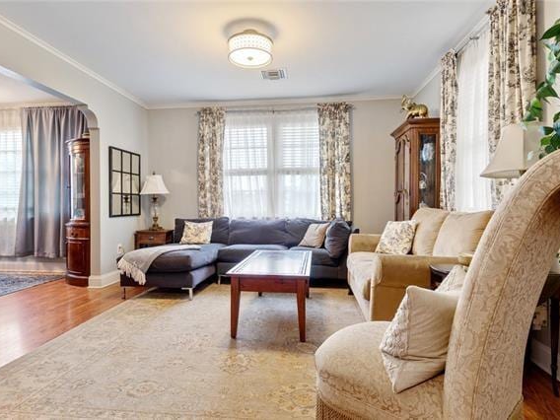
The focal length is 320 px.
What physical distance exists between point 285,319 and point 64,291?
291 cm

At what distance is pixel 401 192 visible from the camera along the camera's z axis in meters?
4.11

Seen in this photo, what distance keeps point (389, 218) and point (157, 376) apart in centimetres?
407

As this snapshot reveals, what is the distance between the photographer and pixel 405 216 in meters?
3.94

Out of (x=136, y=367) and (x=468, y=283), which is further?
(x=136, y=367)

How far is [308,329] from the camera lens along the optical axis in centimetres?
266

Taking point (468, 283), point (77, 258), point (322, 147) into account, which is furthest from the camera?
point (322, 147)

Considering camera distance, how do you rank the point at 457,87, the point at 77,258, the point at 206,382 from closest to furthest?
1. the point at 206,382
2. the point at 457,87
3. the point at 77,258

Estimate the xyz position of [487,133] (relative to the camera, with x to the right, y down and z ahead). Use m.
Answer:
(1.83, -0.67, 2.81)

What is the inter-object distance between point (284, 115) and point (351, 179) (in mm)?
1495

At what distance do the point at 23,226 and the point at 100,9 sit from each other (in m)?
3.87

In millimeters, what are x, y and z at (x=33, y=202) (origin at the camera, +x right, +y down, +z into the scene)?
(-3898, -117, 4919)

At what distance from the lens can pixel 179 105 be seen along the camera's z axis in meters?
5.29

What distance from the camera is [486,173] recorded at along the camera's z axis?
197cm

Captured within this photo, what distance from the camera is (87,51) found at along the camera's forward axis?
339 cm

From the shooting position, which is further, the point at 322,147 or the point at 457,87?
the point at 322,147

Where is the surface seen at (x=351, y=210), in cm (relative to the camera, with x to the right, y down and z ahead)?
(113, 1, 502)

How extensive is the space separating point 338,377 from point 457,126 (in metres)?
3.24

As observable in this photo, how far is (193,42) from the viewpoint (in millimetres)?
3191

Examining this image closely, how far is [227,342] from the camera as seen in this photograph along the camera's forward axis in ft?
7.85

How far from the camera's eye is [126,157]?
4.74 m

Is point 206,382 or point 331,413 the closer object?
point 331,413

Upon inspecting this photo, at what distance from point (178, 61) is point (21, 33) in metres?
1.45
